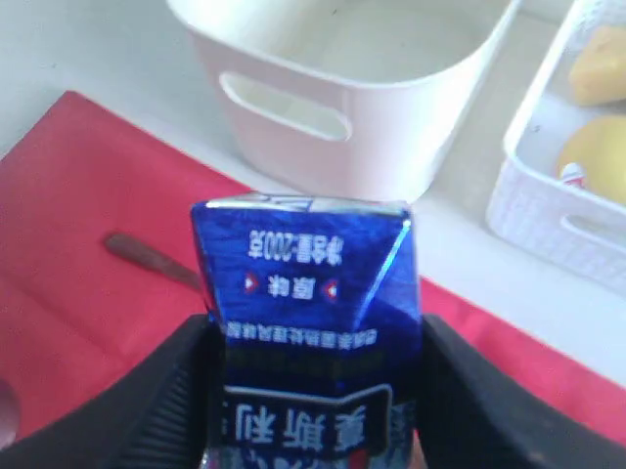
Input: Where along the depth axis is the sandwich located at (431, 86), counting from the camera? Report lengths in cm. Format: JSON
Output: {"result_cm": null}
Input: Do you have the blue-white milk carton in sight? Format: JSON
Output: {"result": true}
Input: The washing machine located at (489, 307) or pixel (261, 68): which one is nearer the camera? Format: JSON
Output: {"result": null}
